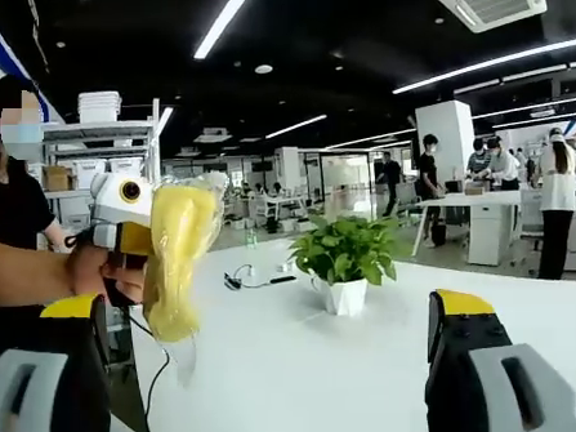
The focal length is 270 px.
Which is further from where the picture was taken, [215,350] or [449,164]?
[449,164]

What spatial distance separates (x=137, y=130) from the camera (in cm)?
207.9

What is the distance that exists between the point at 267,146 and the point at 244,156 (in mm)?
548

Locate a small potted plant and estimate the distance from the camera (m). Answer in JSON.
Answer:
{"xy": [344, 254], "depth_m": 0.741}

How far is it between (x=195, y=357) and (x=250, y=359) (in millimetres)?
150

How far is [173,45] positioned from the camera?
2.33 m

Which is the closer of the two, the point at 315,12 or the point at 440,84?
the point at 315,12

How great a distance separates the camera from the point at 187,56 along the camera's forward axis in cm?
259.4

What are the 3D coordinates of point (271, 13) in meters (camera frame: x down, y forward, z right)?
(-1.863, 2.007, -0.124)

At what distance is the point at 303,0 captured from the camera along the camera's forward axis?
1828 millimetres

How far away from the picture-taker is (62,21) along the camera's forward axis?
4.363 feet

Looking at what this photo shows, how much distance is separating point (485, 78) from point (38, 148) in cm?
668.0

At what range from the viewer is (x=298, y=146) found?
553.0cm

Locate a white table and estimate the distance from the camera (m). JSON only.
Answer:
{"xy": [367, 377], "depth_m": 0.524}

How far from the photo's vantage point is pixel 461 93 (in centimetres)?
405.1

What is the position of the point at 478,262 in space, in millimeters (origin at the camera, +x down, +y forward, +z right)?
(608, 2527, 2181)

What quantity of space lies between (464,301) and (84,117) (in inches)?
106.93

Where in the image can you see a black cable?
[235, 283]

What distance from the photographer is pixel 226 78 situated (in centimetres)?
331.4

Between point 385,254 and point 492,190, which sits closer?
point 385,254
